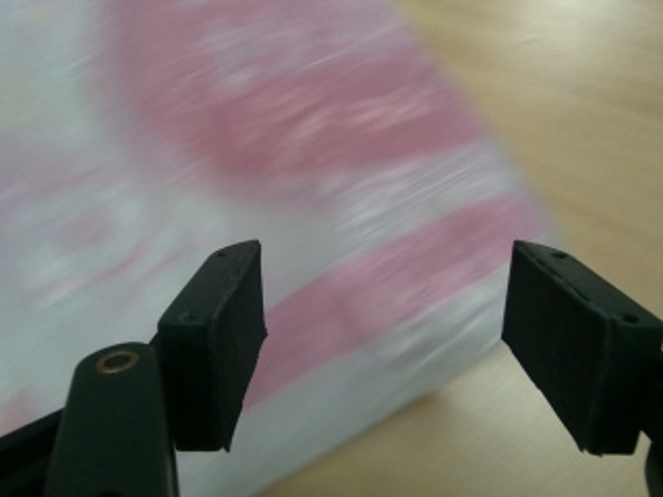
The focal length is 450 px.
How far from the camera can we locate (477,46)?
0.202 meters

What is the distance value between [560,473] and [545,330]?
0.080m

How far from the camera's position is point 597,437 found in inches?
2.79

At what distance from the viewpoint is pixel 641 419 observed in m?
0.069

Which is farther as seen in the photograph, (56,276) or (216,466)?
(56,276)

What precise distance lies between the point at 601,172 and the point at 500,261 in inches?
2.38

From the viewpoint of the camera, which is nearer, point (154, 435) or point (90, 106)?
point (154, 435)

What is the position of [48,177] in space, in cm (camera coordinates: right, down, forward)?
(-11.1, -2.8, 17.9)

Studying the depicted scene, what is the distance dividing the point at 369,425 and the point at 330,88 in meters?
0.135

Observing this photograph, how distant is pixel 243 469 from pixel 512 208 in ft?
0.431

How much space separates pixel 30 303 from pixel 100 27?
13.1cm

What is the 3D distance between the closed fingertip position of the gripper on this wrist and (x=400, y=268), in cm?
5.1

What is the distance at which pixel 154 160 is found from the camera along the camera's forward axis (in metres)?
0.181

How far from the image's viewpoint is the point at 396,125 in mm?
185

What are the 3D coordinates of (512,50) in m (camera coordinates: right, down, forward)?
(0.083, -0.090, 0.201)

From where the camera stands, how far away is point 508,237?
16.5 centimetres

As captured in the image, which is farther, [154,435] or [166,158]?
[166,158]

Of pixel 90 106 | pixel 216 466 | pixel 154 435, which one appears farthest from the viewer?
pixel 90 106

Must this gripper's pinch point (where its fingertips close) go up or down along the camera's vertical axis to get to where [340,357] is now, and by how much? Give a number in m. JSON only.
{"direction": "down", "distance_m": 0.030}

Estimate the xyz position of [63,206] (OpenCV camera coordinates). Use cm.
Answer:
(-10.2, -1.6, 17.4)

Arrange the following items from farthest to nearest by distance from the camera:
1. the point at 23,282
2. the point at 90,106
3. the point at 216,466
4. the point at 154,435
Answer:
the point at 90,106, the point at 23,282, the point at 216,466, the point at 154,435

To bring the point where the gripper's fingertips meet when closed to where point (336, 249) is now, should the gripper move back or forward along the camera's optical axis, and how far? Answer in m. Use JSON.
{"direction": "forward", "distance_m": 0.052}

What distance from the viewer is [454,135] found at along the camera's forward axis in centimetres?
18.3

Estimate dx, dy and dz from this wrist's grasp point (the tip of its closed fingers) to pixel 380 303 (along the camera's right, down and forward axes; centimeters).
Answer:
(0.5, 1.3, 4.4)

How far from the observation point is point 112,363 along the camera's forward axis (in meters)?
0.068

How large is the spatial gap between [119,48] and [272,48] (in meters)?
0.069

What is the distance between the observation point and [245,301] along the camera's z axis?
0.279ft
